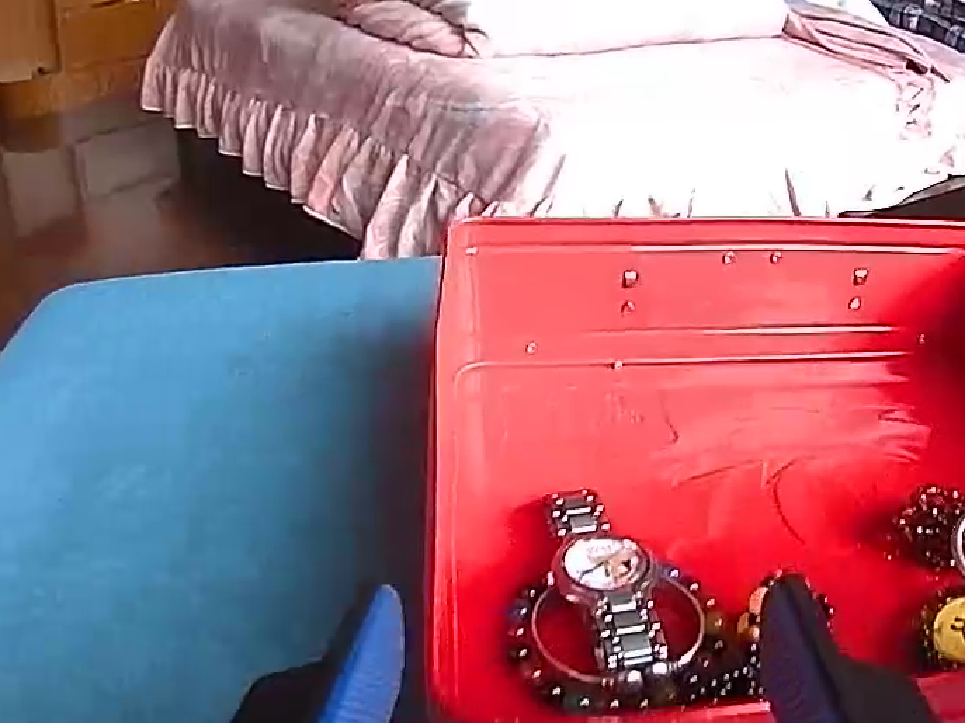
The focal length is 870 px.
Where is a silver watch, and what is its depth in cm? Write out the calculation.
Location: (599, 570)
Edge pixels: (555, 589), (661, 580)
Span in the image = sqrt((661 - 555)^2 + (589 - 580)^2) = 106 px
True span: about 3.0 cm
Distance = focal length * true span / span in the image = 870 * 3.0 / 106 = 24.6 cm
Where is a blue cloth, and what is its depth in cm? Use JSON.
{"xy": [155, 507], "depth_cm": 27.4}
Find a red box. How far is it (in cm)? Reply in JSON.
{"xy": [756, 386], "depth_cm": 35.5}
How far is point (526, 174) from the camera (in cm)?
93.2
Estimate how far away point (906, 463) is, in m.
0.32
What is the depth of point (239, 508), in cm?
27.8
